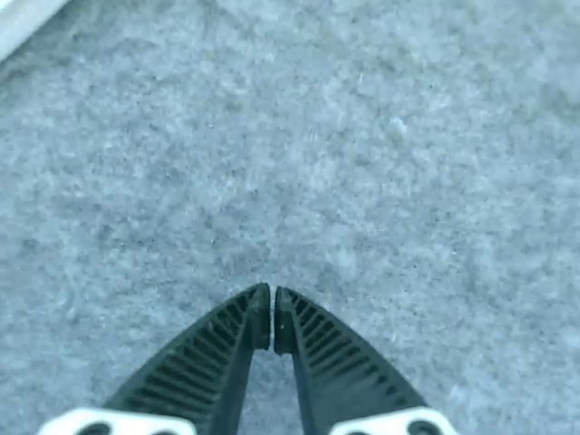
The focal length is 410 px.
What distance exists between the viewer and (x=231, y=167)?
14.2 centimetres

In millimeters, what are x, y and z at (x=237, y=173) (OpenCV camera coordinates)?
(-22, -15, 142)

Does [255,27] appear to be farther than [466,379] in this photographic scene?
Yes

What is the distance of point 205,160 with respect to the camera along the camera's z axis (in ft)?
0.470

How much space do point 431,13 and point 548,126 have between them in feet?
0.190

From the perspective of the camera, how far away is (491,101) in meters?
0.143

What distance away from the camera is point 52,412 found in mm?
132

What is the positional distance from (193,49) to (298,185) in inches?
2.53

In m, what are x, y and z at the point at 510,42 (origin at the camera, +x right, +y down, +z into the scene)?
(0.075, -0.063, 0.147)

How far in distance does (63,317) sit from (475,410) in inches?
5.36

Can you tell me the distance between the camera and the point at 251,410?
12.9 cm

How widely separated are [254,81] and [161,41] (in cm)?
3.8

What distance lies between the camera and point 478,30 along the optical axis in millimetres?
148

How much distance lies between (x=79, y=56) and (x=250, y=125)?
7.0 centimetres

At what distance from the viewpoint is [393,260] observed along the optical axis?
13.6cm

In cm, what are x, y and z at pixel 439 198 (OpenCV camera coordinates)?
(4.7, -0.7, 13.8)

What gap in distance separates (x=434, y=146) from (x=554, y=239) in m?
0.049

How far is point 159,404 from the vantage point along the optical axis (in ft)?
0.261

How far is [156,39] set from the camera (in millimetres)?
151
